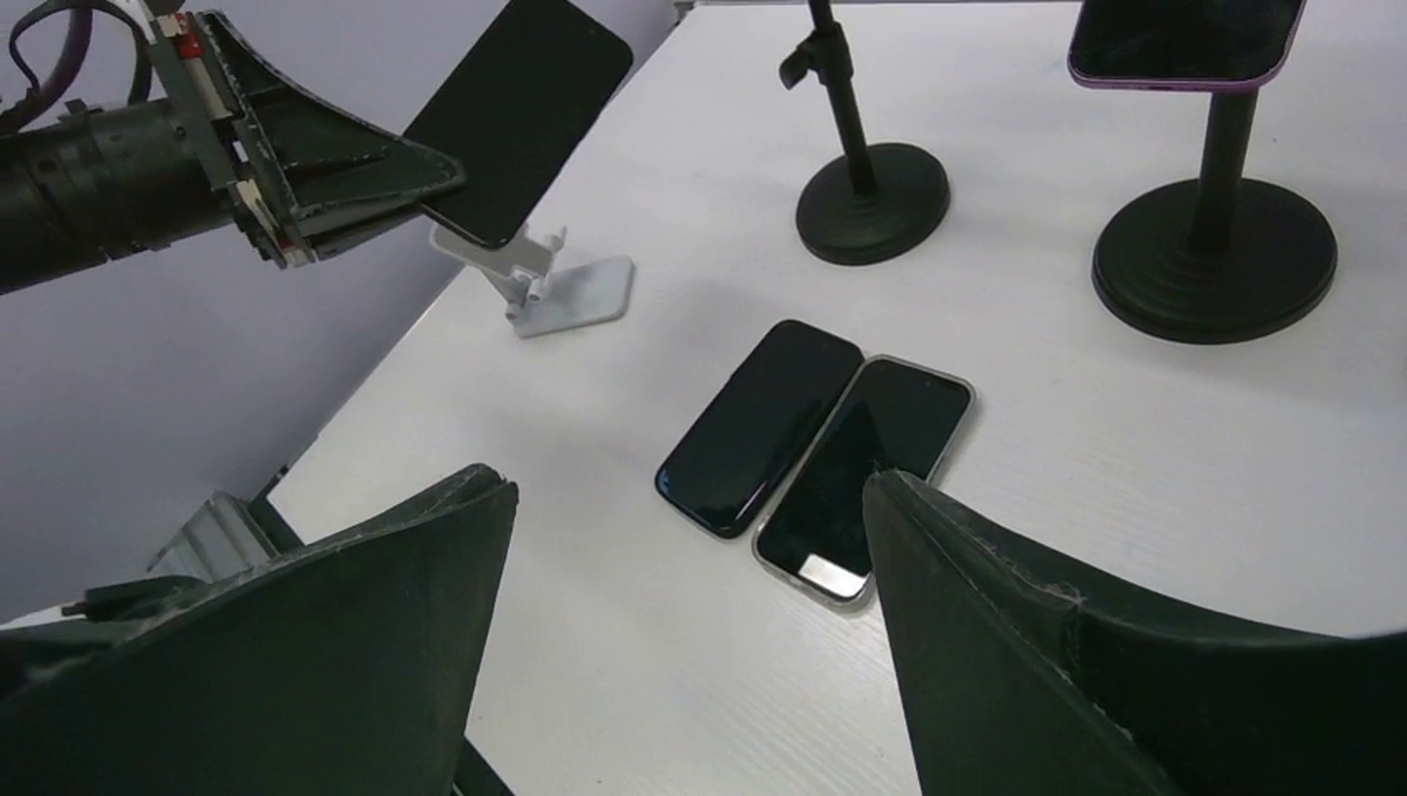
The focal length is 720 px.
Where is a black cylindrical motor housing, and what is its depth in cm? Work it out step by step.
Location: (105, 186)
Edges: (73, 109), (116, 257)
Apparent size = √((116 - 73)² + (257 - 109)²) = 154 px
Actual size ≈ 6.0 cm
Depth = focal length · actual size / apparent size = 720 · 6.0 / 154 = 28.1 cm
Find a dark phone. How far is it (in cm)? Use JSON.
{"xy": [1185, 45], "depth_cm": 25.9}
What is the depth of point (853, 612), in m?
0.379
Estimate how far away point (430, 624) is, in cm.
10.4
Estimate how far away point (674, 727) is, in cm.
38.6
